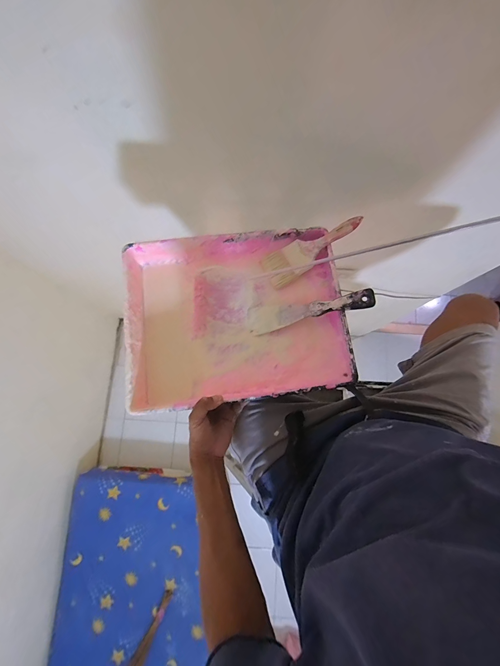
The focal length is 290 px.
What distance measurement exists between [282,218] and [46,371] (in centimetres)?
173.6

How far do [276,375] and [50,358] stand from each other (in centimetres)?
187.1

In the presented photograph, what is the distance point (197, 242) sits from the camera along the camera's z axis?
497 mm

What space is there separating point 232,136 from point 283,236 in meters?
0.450

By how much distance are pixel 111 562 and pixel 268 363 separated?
2.145 meters

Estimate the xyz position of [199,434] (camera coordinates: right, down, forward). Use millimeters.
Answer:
(-74, 148, 418)

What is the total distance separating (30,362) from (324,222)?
1.810 m

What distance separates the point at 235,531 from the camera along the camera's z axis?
39.0 cm

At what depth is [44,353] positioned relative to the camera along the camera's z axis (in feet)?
5.817

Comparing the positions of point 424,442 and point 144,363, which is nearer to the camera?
point 424,442

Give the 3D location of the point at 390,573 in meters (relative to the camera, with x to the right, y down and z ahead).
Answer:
(0.101, 0.173, 0.206)

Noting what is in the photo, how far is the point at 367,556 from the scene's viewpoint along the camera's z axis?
0.228 meters

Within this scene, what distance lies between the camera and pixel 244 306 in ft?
1.667

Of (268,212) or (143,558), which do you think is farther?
(143,558)

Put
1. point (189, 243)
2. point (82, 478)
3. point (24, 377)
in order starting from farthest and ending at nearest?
point (82, 478) → point (24, 377) → point (189, 243)

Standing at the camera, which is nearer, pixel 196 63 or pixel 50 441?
pixel 196 63

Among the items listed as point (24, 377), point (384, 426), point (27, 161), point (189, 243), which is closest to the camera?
point (384, 426)

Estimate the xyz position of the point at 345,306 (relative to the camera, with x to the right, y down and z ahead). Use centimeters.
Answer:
(15.0, -4.1, 44.8)

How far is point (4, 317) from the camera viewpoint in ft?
5.208

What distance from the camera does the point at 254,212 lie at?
3.041 ft

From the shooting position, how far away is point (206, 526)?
37.3cm

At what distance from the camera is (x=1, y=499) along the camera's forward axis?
1.464m

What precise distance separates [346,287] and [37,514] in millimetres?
2180
